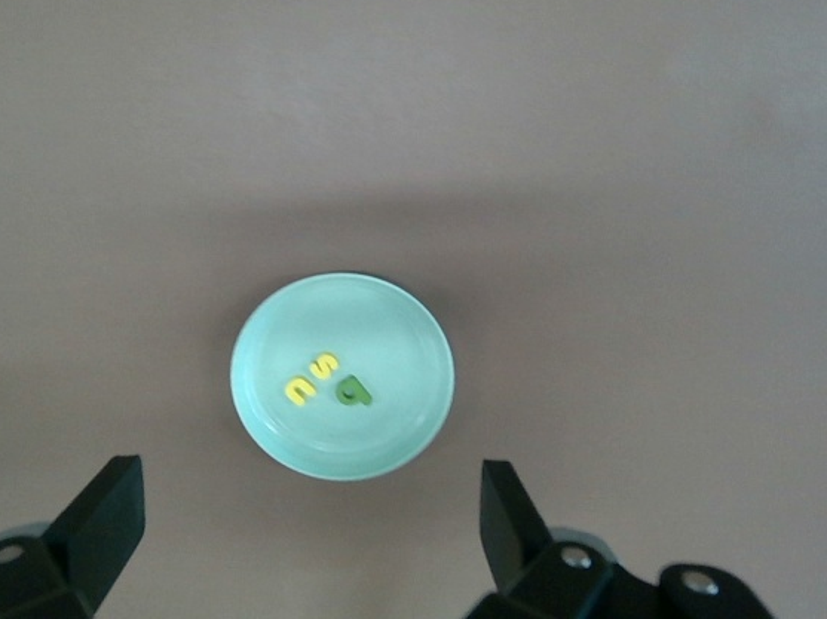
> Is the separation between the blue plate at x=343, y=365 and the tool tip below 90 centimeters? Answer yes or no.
Yes
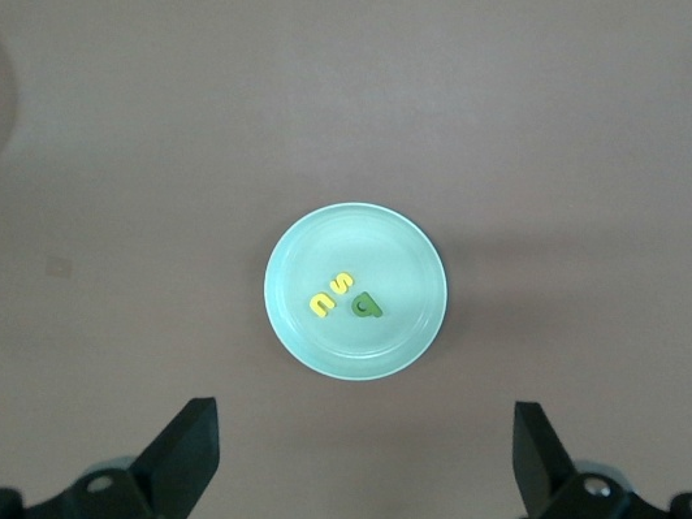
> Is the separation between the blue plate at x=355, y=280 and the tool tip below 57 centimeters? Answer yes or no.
Yes
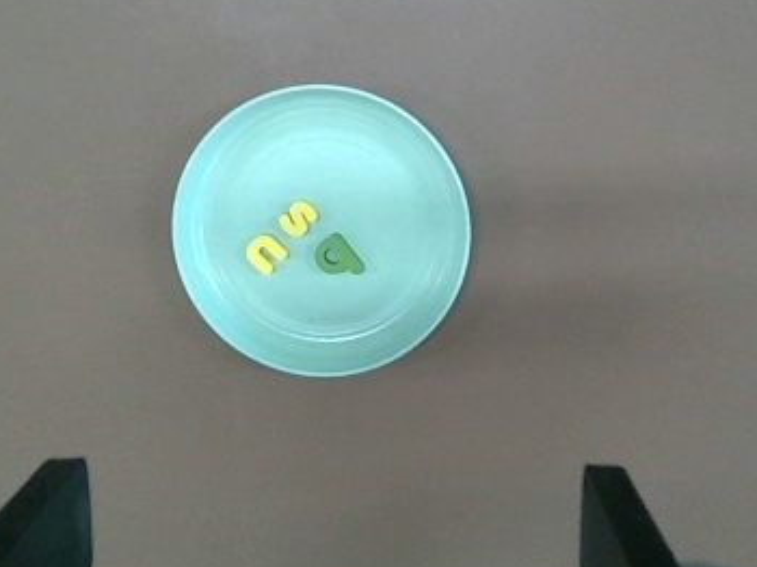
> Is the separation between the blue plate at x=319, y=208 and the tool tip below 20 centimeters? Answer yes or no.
No
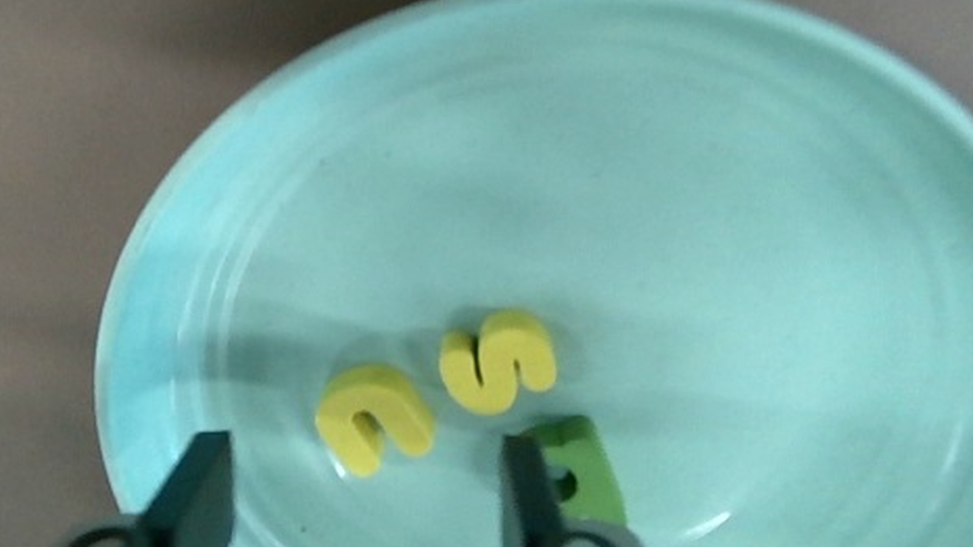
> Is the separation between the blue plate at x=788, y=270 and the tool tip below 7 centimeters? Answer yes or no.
No
